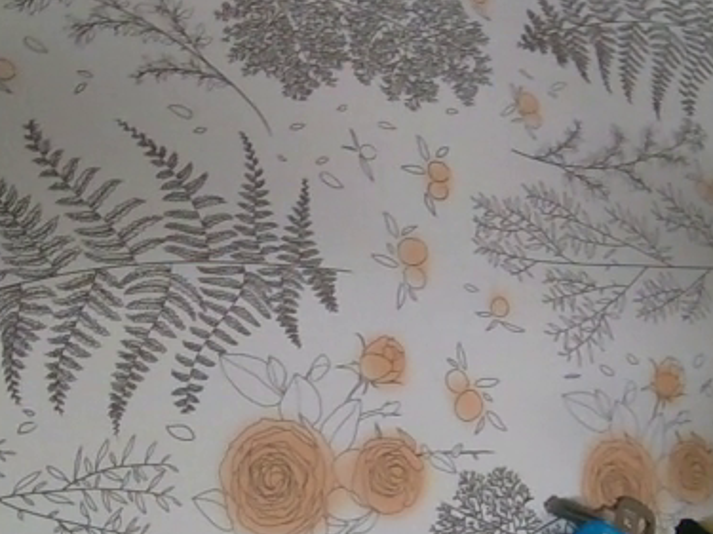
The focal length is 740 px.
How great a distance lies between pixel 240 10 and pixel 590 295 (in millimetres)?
184

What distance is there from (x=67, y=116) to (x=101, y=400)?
9.3 cm

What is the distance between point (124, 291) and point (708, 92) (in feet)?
1.02

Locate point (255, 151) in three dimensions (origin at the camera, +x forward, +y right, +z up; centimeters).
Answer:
(26.6, -3.7, 4.2)

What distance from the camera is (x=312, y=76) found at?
0.28 metres

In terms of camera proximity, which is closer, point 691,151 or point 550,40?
point 550,40

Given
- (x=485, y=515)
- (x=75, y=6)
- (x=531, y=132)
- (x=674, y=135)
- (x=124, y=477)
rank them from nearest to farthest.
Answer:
(x=124, y=477)
(x=75, y=6)
(x=485, y=515)
(x=531, y=132)
(x=674, y=135)

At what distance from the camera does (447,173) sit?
0.30 meters

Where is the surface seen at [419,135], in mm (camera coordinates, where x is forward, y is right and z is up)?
(301, 24, 52)

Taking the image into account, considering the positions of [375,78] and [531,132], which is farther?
[531,132]

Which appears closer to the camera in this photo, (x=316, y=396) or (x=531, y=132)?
(x=316, y=396)

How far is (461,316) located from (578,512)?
88 mm

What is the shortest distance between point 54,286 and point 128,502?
0.07m

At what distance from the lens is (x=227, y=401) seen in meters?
0.24

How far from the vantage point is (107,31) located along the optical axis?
0.823ft

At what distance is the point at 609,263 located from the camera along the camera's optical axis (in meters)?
0.33

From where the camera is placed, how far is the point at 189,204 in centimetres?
24.9

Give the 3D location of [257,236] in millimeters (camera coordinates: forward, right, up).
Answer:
(258, -35, 11)

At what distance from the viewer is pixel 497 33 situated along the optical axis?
1.096ft

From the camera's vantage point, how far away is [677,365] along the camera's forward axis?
0.34m

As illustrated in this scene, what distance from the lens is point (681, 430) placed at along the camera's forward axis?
327 millimetres

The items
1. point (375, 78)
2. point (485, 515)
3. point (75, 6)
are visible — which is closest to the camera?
point (75, 6)

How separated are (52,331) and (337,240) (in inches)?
4.14
